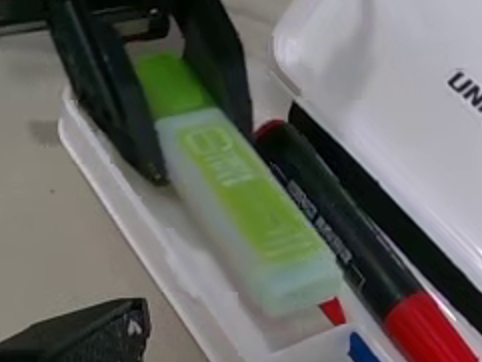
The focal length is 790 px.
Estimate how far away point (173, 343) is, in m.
0.25
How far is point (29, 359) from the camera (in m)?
0.07
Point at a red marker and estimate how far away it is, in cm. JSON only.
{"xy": [413, 319], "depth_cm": 26.4}
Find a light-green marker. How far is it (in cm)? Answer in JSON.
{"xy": [283, 265], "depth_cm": 24.2}
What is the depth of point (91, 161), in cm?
28.6
